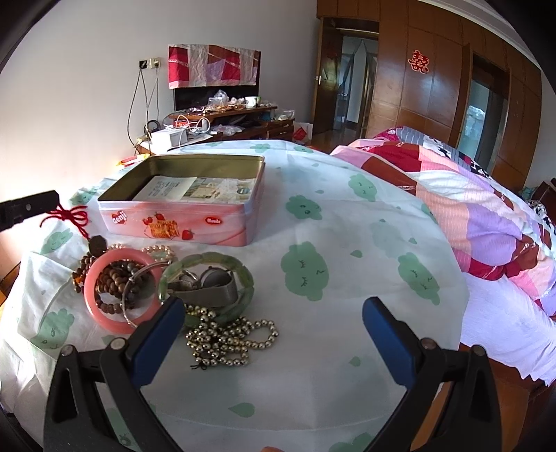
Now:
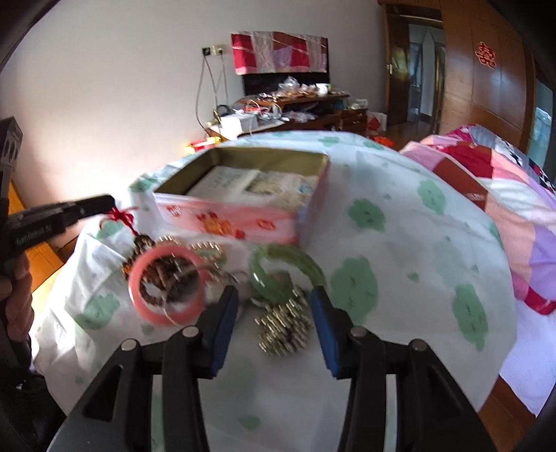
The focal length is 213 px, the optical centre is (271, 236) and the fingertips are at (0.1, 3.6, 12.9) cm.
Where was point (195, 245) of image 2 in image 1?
[144, 249]
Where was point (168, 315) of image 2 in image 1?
[130, 321]
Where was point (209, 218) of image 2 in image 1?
[155, 221]
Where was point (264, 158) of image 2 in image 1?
[201, 164]
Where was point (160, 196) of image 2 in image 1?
[104, 203]
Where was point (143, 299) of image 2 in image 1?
[100, 309]
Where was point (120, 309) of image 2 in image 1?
[75, 323]
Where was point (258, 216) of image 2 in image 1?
[205, 212]
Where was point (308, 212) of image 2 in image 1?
[252, 207]
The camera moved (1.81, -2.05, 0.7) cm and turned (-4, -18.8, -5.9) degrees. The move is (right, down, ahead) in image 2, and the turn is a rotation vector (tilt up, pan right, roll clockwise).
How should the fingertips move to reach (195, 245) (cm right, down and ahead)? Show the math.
Match in image 1: (144, 249)
Lens distortion: too large to triangulate
Depth ≈ 21.4 cm
Right of the camera ≈ -8.0 cm
Down from the camera ≈ 1.0 cm
From the fingertips = (right, down, depth) − fingertips = (-8.0, 1.0, 21.4) − (0.1, 3.6, 12.9) = (-8.1, -2.6, 8.5) cm
Between the fingers? no
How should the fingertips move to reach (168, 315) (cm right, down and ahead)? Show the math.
Match in image 1: (130, 321)
Lens distortion: too large to triangulate
Depth ≈ 15.5 cm
Right of the camera ≈ -8.6 cm
Down from the camera ≈ 6.5 cm
From the fingertips = (right, down, depth) − fingertips = (-8.6, 6.5, 15.5) − (0.1, 3.6, 12.9) = (-8.7, 2.9, 2.6) cm
Between the fingers? no
